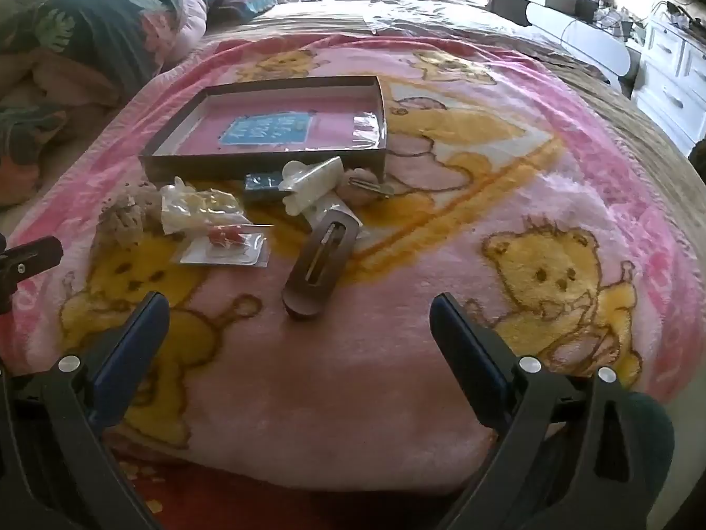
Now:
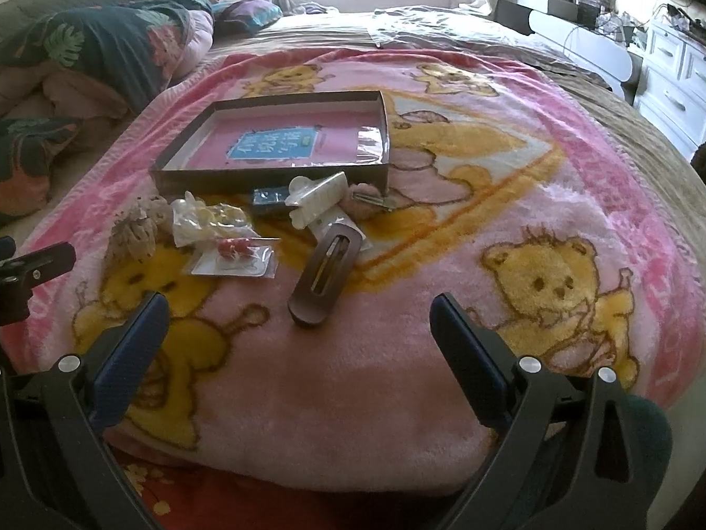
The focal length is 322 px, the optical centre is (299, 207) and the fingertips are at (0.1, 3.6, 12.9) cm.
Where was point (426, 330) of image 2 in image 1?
[425, 323]
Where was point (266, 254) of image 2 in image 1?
[259, 241]
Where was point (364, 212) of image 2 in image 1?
[360, 198]
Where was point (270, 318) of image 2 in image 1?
[262, 309]
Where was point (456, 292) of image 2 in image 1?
[457, 284]
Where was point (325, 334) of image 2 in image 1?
[319, 326]
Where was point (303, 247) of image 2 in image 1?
[297, 235]
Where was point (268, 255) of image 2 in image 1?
[260, 242]
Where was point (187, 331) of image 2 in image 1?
[175, 324]
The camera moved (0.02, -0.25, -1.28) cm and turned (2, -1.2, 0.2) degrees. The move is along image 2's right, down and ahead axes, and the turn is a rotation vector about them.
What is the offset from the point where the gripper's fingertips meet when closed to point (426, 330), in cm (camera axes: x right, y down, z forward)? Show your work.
In image 1: (425, 323)
Lens distortion: too large to triangulate
Depth ~ 21.1 cm
Right of the camera ~ 9.4 cm
Down from the camera ~ 9.1 cm
Offset = (right, down, depth) - fingertips = (9.4, 9.1, 21.1) - (0.1, 3.6, 12.9) = (9.3, 5.5, 8.2) cm
Between the fingers? no
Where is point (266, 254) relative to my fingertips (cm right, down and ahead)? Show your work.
In image 1: (259, 241)
Lens distortion: small
Without the rotation = (259, 241) rotated by (-2, 1.2, -0.2) degrees = (266, 252)
Shift in y = 252 - 254 = -2 px, too small to triangulate
Depth ~ 28.0 cm
Right of the camera = (x - centre x) * depth / focal length = (266 - 299) * 28.0 / 322 = -2.9 cm
Down from the camera = (y - centre y) * depth / focal length = (254 - 207) * 28.0 / 322 = 4.1 cm
Offset = (right, down, depth) - fingertips = (-2.9, 4.1, 28.0) - (0.1, 3.6, 12.9) = (-3.0, 0.5, 15.1) cm
Between the fingers? no
